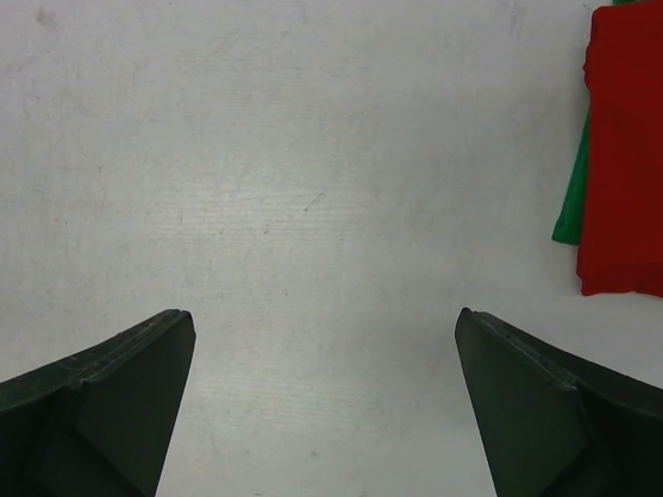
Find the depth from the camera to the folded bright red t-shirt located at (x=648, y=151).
0.30 metres

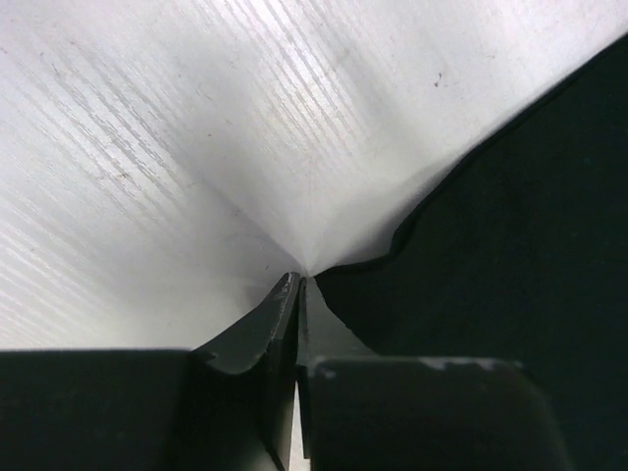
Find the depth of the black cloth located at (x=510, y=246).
0.17 metres

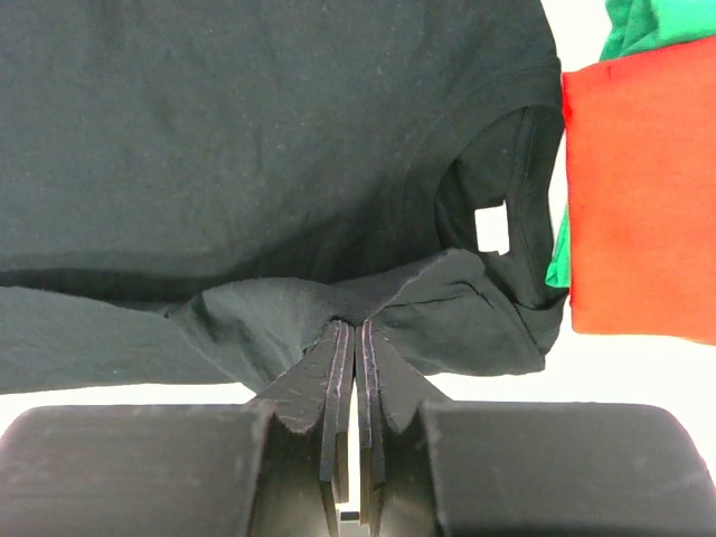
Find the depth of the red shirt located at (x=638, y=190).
0.23 metres

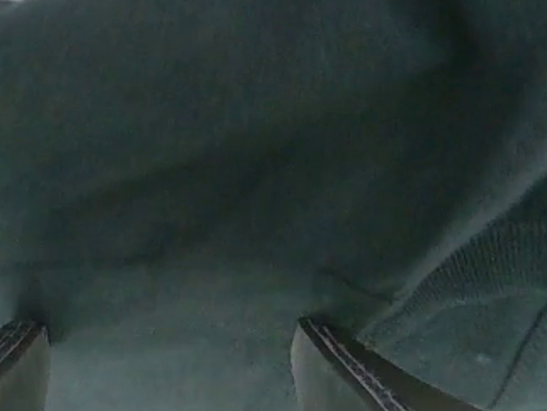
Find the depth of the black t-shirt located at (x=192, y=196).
0.12 metres

